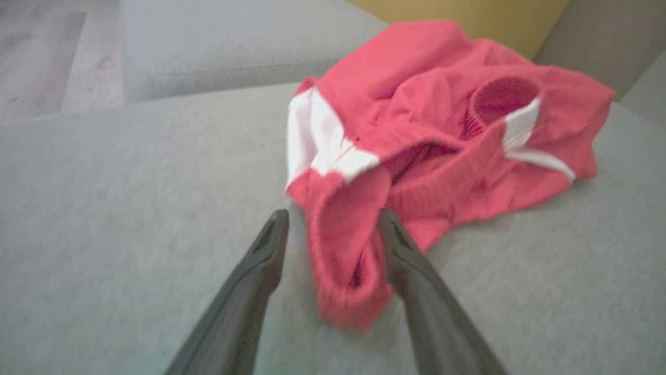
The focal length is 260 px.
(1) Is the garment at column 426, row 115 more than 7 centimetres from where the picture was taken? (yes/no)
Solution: Yes.
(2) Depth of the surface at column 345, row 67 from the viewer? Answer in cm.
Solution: Roughly 18.9 centimetres from the viewpoint.
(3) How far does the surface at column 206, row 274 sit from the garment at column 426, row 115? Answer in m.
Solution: Just about 0.140 metres.
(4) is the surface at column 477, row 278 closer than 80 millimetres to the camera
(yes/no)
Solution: No.
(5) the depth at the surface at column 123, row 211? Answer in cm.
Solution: Somewhere near 11.9 centimetres.
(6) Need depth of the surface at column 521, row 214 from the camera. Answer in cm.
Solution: Around 15.3 centimetres.
